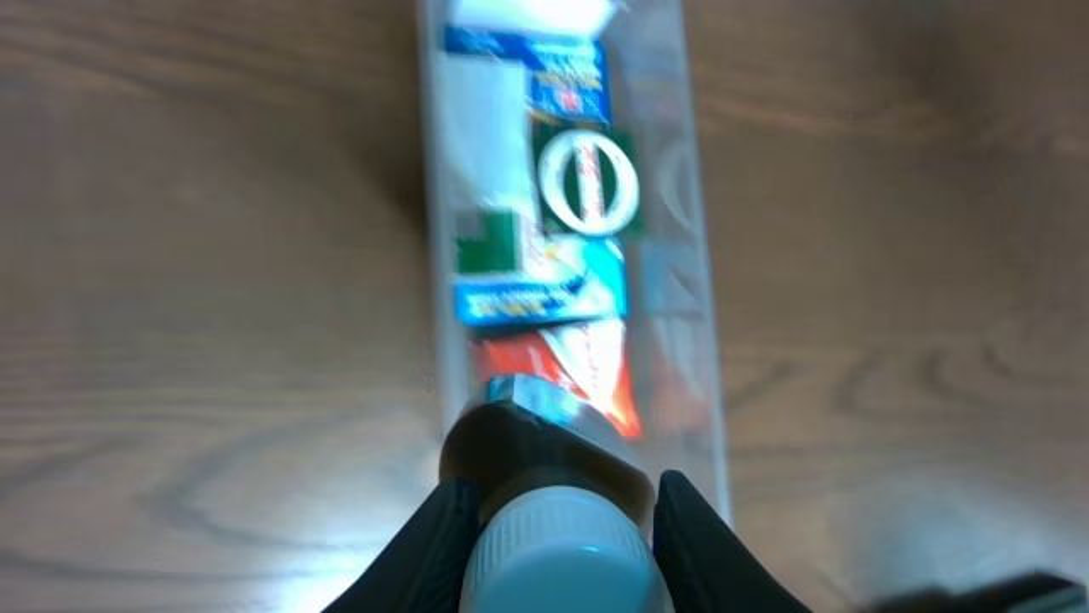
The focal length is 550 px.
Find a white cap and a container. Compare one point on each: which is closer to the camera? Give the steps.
White cap: pixel (562, 559), depth: about 7.3 cm
Container: pixel (575, 305), depth: about 31.8 cm
Compare the depths: 7.3 < 31.8
Closer: white cap
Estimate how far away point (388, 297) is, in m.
0.327
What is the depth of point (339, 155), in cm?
32.4
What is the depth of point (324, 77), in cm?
32.5
